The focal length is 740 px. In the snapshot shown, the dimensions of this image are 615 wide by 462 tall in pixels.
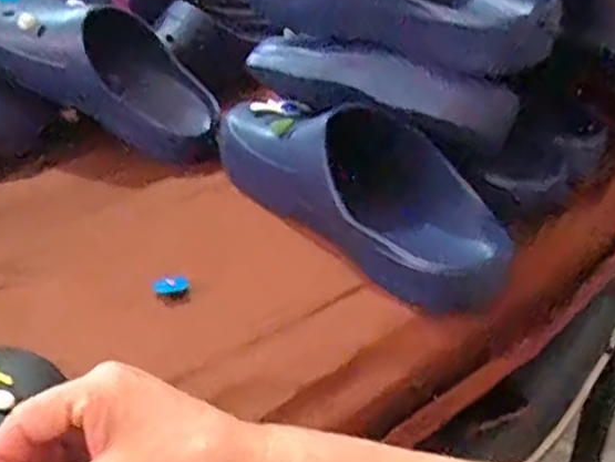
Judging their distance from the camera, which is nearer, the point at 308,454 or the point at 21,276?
the point at 308,454

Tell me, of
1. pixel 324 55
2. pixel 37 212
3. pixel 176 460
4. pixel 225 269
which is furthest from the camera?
pixel 225 269

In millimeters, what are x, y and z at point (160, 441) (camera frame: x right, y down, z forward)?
(-61, 87, 299)

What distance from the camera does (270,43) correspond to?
66.1cm

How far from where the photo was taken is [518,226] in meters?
0.619

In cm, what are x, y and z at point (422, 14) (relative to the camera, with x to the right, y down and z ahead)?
(8.2, -15.5, 54.1)

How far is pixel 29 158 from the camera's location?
2.306 ft

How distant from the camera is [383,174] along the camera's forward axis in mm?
570

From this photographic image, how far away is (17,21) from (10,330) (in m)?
0.293

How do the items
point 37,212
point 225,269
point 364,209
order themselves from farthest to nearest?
point 225,269
point 37,212
point 364,209

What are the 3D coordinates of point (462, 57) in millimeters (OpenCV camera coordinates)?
(110, -124, 537)

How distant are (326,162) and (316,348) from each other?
14.5 cm

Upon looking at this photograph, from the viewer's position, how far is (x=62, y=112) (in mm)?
702

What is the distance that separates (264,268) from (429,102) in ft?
0.895

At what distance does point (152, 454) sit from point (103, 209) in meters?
0.445

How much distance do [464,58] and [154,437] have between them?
14.22 inches

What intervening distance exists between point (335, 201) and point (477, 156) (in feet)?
0.421

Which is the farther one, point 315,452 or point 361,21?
point 361,21

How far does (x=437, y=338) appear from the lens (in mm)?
494

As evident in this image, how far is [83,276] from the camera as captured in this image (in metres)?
0.703

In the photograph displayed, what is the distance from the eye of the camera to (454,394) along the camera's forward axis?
517 mm

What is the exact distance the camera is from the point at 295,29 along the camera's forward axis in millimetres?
643

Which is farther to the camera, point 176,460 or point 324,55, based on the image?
point 324,55
